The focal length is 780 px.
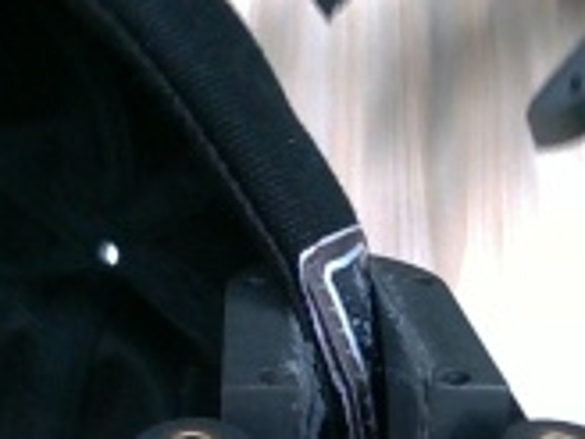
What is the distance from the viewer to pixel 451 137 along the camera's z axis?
279 millimetres

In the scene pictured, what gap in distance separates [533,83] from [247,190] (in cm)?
22.7

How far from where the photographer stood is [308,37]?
0.299 metres

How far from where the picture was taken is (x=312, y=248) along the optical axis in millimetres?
93

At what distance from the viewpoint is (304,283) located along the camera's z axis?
0.092 m

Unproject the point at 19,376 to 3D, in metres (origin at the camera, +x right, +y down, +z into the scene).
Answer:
(-0.073, 0.042, 0.201)

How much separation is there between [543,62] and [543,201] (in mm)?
63

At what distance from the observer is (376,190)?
0.265 m

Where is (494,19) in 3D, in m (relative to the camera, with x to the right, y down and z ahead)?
(0.078, -0.077, 0.311)

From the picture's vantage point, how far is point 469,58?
29.9cm

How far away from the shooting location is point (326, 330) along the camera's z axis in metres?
0.092

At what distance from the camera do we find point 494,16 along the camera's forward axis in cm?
31.2

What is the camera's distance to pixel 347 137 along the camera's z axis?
275 mm

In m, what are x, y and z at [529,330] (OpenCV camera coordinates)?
(0.073, 0.035, 0.242)
